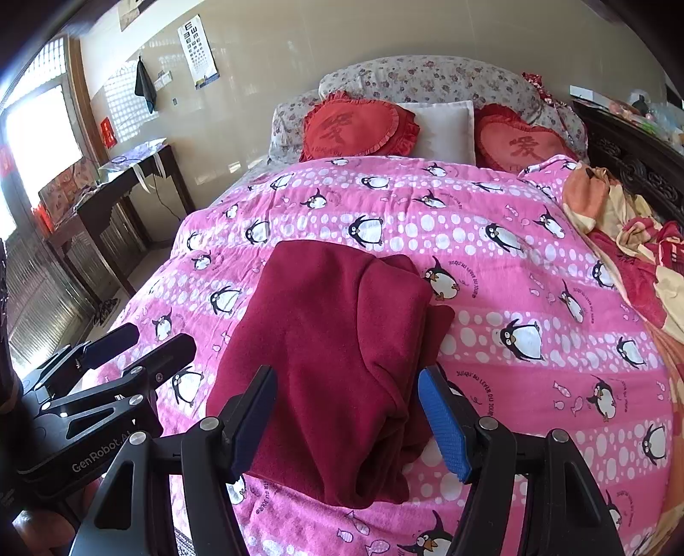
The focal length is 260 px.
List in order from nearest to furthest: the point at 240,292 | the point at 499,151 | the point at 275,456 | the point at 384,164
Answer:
the point at 275,456 < the point at 240,292 < the point at 384,164 < the point at 499,151

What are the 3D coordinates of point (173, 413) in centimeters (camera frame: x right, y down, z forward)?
(-20.3, 13.0, 24.7)

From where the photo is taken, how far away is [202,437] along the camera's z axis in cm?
6.5

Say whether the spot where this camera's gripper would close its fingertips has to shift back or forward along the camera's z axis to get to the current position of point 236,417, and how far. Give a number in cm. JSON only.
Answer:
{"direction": "back", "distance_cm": 5.1}

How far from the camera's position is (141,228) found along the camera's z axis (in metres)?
1.84

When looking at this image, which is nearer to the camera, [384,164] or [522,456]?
[522,456]

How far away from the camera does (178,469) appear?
58mm

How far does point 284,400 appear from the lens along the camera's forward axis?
18.1cm

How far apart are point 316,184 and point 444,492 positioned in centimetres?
47.6

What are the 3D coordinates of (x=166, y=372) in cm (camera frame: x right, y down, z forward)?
(-9.4, 3.6, 11.3)

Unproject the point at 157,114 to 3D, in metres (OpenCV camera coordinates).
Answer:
(-1.246, -1.271, 1.084)

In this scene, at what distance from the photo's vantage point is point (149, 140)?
1.23m

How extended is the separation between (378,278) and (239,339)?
0.14 meters

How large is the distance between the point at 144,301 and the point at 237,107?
4.265 ft

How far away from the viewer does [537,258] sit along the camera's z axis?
275 millimetres

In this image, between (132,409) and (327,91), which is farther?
(327,91)

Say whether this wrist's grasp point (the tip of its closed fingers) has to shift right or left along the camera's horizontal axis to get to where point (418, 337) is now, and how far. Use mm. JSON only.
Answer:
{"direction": "right", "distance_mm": 56}

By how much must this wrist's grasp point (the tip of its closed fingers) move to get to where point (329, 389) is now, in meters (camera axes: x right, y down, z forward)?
(-0.011, 0.023, 0.048)

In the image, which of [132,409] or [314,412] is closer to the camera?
[132,409]

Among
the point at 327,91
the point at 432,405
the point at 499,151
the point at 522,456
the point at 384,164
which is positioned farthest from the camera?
the point at 327,91

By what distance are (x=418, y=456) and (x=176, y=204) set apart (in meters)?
2.13

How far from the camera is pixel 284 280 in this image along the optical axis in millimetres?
262

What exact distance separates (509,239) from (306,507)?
14.47 inches

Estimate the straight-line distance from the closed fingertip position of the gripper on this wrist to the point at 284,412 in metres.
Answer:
0.08

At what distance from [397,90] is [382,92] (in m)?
0.06

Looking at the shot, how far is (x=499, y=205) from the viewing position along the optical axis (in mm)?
326

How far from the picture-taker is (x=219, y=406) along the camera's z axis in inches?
7.46
